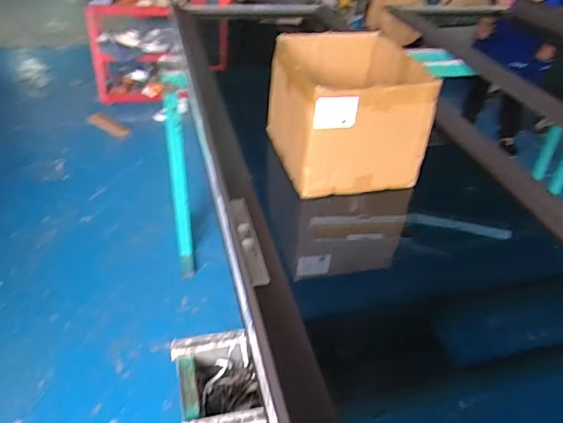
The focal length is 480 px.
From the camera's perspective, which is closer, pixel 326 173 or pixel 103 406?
pixel 326 173

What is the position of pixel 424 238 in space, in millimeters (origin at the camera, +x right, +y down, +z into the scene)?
(677, 128, 2265)

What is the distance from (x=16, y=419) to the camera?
1.538m

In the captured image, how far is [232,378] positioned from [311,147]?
0.476 metres

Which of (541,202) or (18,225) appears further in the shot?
(18,225)

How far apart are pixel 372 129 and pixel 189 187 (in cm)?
119.8

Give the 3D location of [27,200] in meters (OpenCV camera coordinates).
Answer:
(-1.352, -0.058, 2.539)

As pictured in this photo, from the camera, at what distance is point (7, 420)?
1533 mm

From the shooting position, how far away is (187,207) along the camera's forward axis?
1.975 meters

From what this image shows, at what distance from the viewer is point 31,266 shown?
7.048ft

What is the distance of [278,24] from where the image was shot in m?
2.094

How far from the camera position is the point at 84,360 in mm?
1735

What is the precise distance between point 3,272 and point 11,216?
1.362 ft

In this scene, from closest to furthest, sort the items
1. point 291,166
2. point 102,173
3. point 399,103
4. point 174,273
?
point 399,103 → point 291,166 → point 174,273 → point 102,173

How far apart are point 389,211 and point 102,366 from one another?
1198 mm

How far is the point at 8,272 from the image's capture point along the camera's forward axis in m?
2.117

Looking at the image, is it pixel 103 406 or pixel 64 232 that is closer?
pixel 103 406

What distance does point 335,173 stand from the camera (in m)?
1.038

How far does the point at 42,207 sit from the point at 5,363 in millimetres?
994

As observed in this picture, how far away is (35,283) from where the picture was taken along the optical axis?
2054mm

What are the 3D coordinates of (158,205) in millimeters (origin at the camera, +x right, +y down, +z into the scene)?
(-623, -32, 2412)

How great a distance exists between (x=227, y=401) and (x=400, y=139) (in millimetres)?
623

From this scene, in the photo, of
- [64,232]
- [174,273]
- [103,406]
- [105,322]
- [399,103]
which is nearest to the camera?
[399,103]
